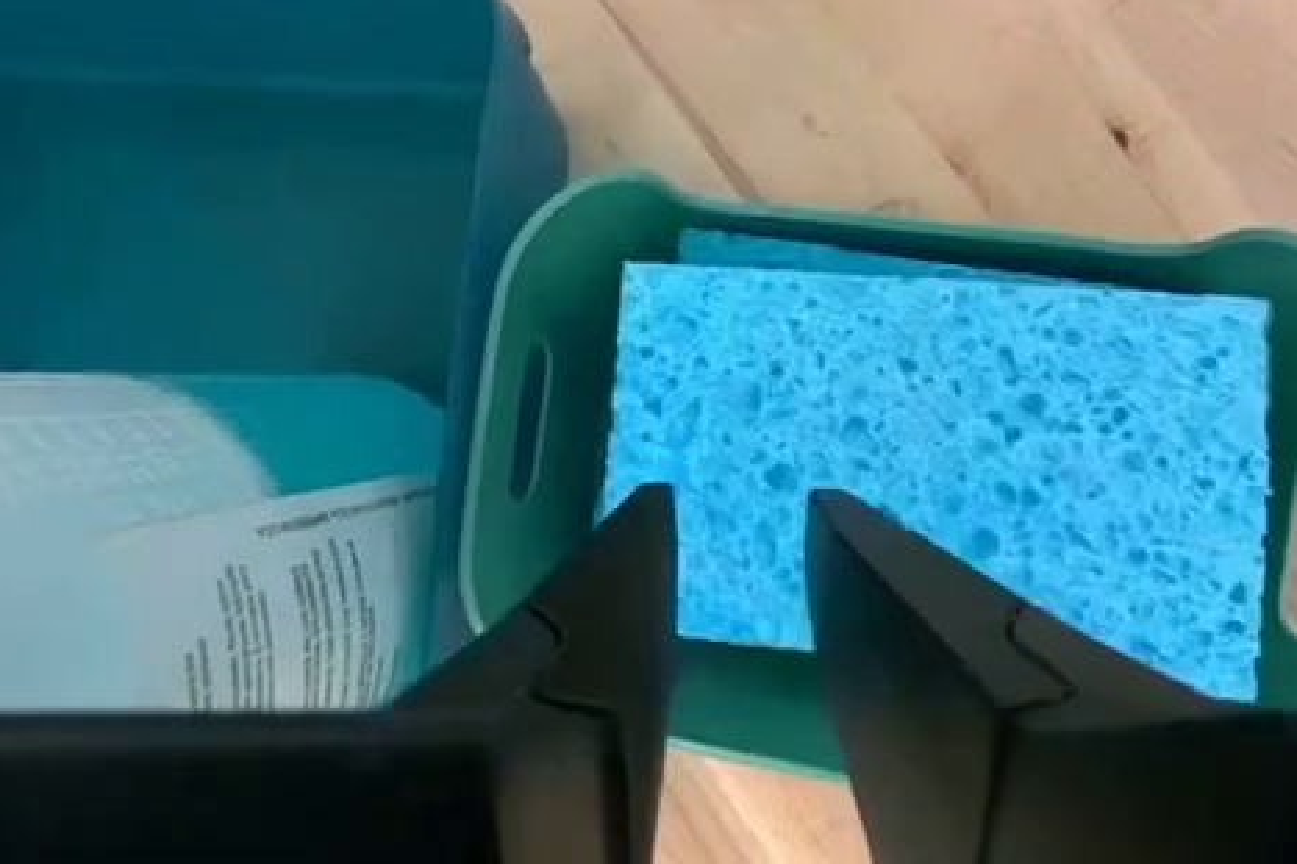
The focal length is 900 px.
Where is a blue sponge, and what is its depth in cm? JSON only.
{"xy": [1034, 415], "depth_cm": 14.1}
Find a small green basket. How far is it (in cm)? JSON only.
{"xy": [751, 715], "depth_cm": 17.1}
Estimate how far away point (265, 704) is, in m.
0.13
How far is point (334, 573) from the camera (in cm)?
15.1
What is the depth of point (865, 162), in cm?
21.4
